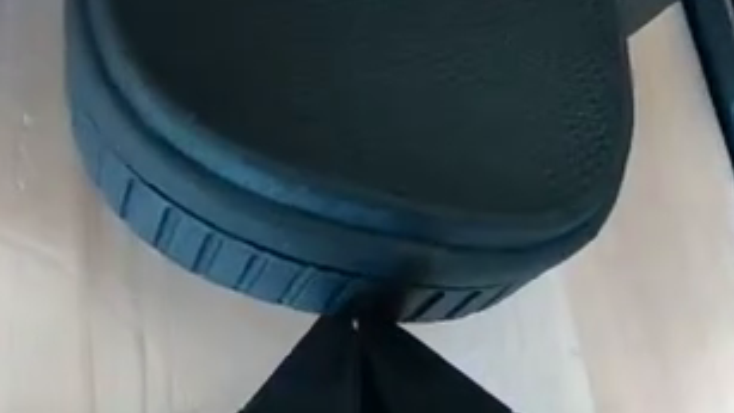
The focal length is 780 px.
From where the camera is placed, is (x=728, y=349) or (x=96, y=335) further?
(x=728, y=349)

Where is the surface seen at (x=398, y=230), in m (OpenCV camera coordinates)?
(0.003, 0.003, 0.091)

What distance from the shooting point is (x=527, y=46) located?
106 mm

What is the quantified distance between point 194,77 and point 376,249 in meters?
0.03

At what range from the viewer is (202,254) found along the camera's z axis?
9.4 cm

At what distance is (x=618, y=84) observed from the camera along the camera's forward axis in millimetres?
110

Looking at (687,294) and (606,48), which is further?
(687,294)

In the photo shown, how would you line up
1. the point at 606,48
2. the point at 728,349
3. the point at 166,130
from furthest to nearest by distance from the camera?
1. the point at 728,349
2. the point at 606,48
3. the point at 166,130

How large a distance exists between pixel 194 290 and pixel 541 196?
56mm

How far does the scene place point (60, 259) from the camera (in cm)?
11.4

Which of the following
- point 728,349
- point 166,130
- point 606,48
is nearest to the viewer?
point 166,130

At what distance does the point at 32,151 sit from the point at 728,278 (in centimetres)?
13.9

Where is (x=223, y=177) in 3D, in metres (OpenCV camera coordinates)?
(-0.016, -0.003, 0.086)

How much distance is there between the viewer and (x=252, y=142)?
3.40 inches

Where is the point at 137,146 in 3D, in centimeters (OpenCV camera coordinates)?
(-2.6, -0.7, 8.7)

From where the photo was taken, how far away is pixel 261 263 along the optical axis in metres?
0.09

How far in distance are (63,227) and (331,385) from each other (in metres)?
0.06

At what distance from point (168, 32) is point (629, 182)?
11.1cm

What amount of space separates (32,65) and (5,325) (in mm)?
43

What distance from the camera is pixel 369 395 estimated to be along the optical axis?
87mm

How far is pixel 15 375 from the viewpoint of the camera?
106 mm

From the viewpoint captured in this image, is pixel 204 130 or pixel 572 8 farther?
pixel 572 8

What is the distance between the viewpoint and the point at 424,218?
0.301 ft
